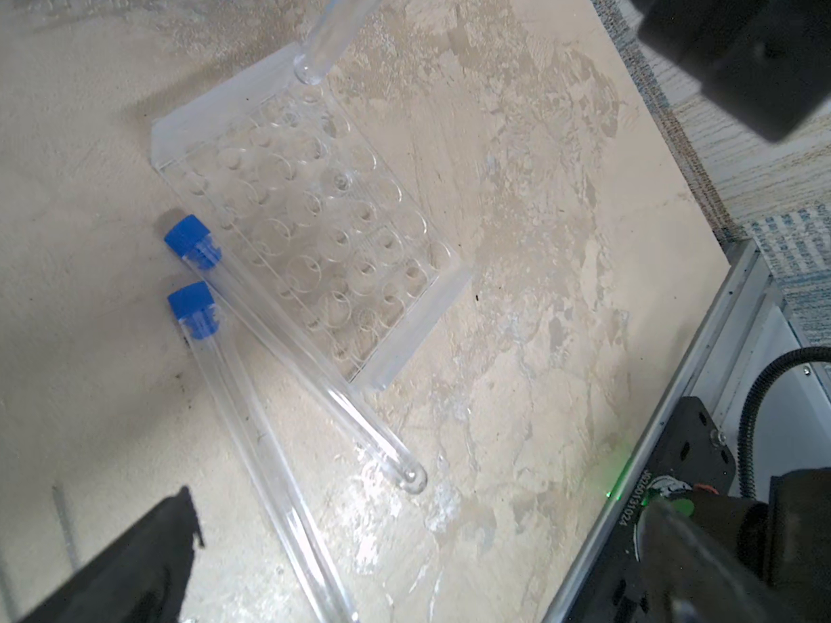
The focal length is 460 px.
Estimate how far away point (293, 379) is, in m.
0.211
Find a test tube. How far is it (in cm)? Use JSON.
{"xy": [188, 239], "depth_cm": 19.1}
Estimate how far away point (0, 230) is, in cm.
16.9
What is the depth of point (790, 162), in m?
0.419
